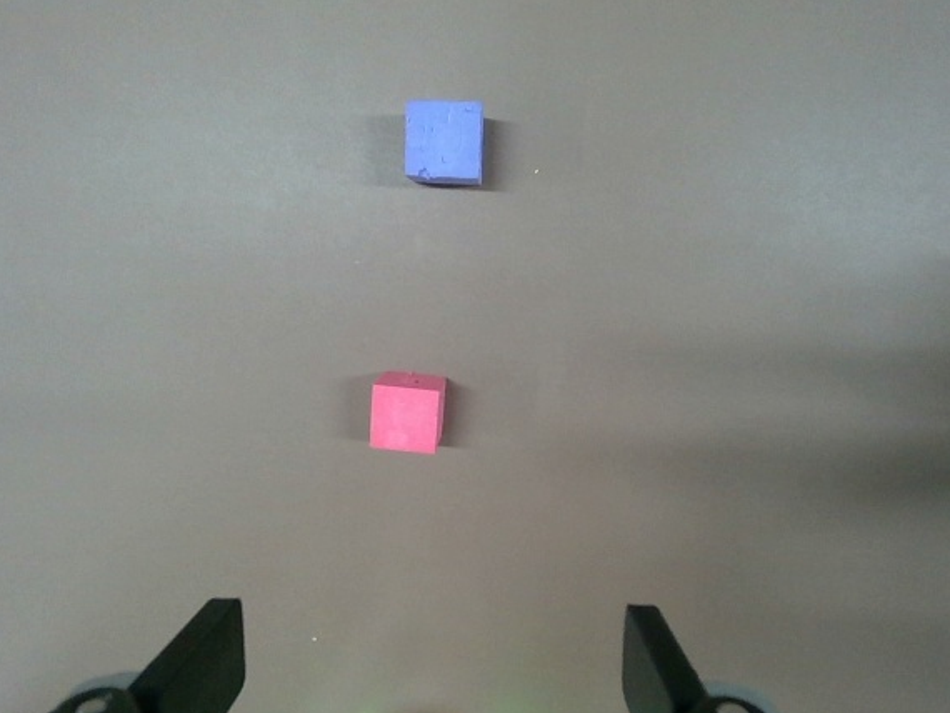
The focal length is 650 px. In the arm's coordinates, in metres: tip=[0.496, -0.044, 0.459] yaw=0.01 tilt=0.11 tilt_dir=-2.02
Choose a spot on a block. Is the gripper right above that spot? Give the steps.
Block: pixel (445, 130)
Spot straight below the gripper: (487, 371)
Error right in the image: about -0.029 m
Error up in the image: about 0.206 m
Image right, in the arm's axes = (cos(yaw), sin(yaw)) = (cos(0.01), sin(0.01)) = (1.000, 0.010)
Image up, in the arm's axes = (-sin(yaw), cos(yaw)) = (-0.010, 1.000)
Move = error right * image right + error up * image up = -0.029 * (1.000, 0.010) + 0.206 * (-0.010, 1.000) = (-0.031, 0.206) m
Goal = tip + move = (0.496, -0.044) + (-0.031, 0.206) = (0.465, 0.162) m
Length of the move = sqrt((-0.031)^2 + 0.206^2) = 0.208 m
Lined up (within 0.02 m)? 0.208 >= 0.02, so no
